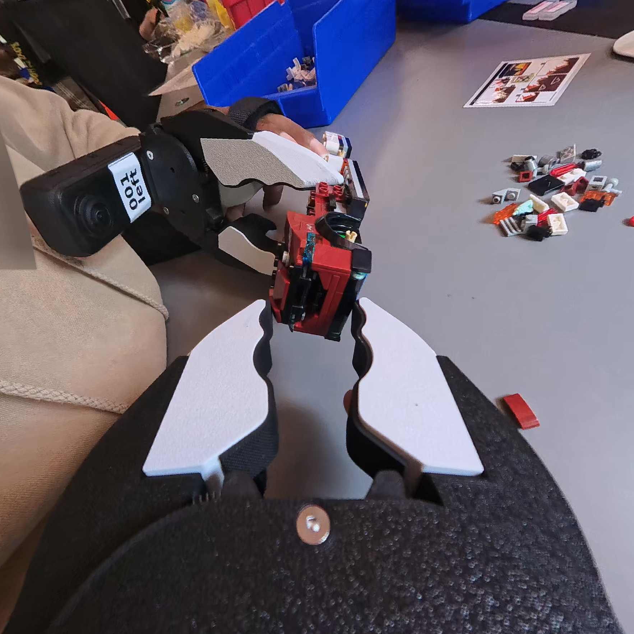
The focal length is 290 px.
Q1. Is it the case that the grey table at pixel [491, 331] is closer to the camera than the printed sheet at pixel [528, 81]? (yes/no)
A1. yes

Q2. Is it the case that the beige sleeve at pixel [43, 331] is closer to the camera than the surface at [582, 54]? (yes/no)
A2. yes

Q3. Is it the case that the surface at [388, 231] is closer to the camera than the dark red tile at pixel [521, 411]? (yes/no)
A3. no

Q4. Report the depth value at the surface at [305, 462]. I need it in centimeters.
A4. 16.7 centimeters

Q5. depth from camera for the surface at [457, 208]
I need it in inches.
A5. 9.5 inches

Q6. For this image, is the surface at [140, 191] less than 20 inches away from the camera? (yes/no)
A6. yes

